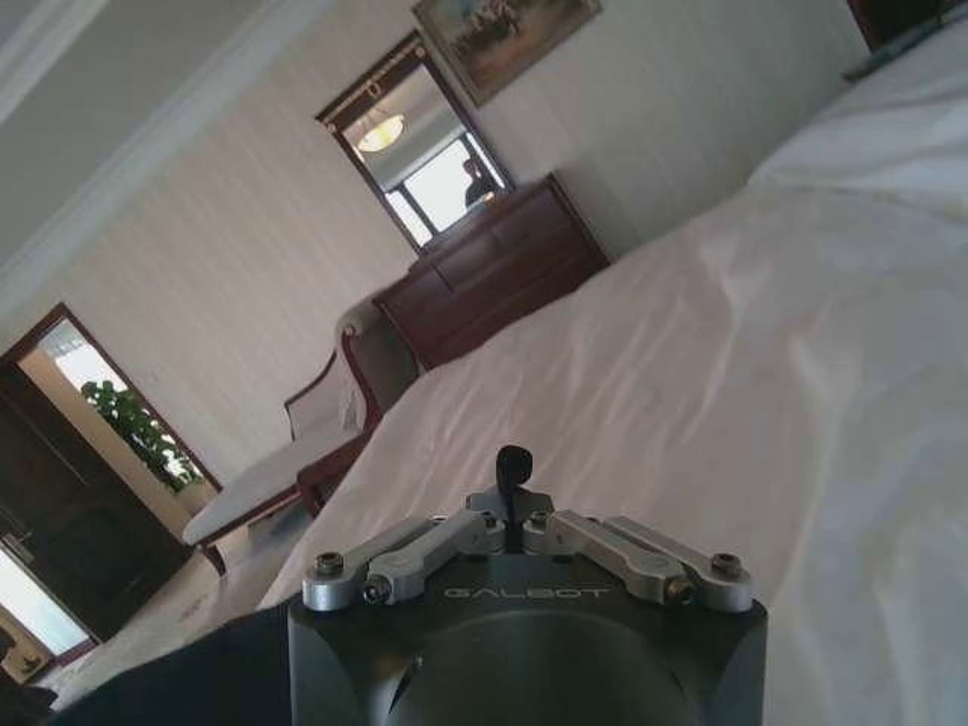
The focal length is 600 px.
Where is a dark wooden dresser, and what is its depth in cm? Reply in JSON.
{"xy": [516, 256], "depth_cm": 302.9}
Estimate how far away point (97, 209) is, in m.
3.785
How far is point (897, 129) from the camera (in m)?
0.830
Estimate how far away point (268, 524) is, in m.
4.148
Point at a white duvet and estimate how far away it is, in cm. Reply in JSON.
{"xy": [747, 392], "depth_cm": 60.1}
